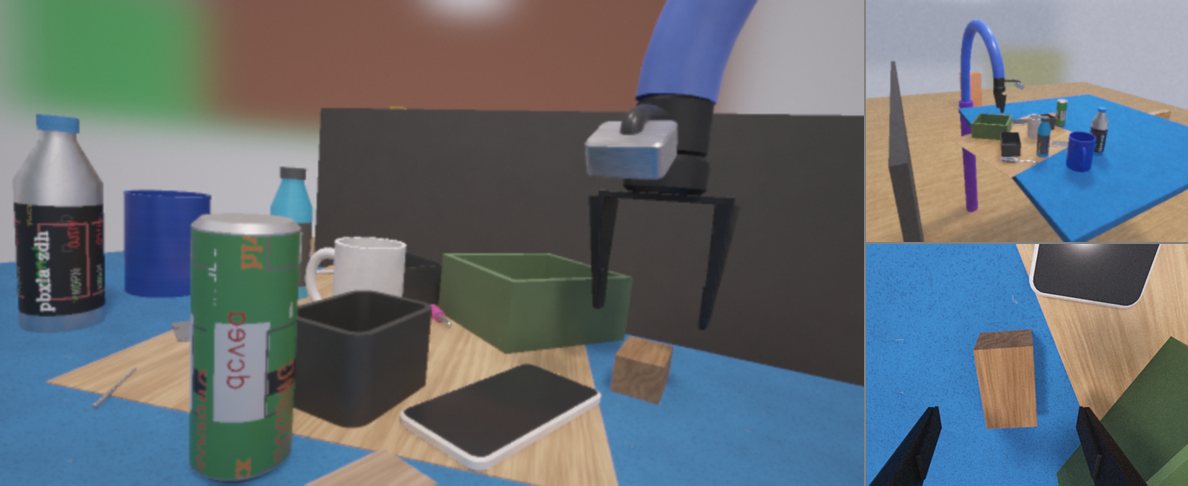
farther one between point x=879, y=370 and the block at pixel x=1007, y=379	Point x=879, y=370.
the bin at pixel x=1168, y=422 observed depth	16.0 cm.
point x=979, y=474 depth value	25.2 cm.
d(the bin at pixel x=1168, y=422, point x=951, y=449)	17.6 cm.
measured distance the block at pixel x=1007, y=379 to point x=977, y=345	2.9 cm.
camera range to point x=1017, y=286	17.2 cm.
point x=977, y=345 camera distance	16.5 cm.
